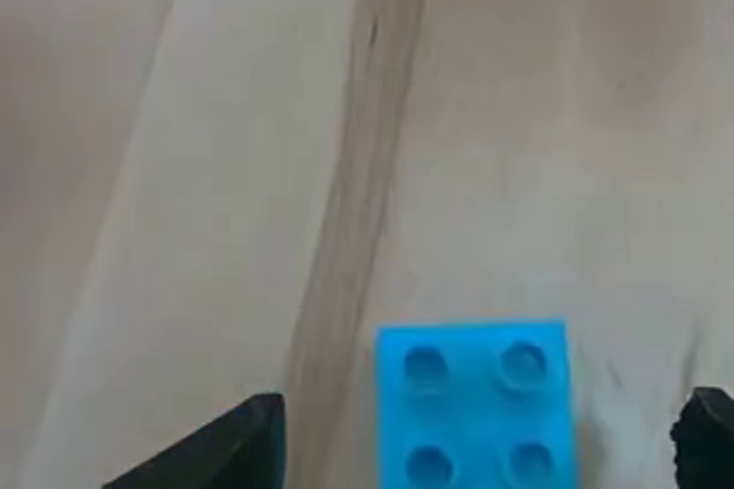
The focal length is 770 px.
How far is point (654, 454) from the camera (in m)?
0.144
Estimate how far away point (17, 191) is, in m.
0.158
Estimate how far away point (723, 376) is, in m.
0.146
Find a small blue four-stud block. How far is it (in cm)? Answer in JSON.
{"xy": [471, 418], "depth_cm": 12.6}
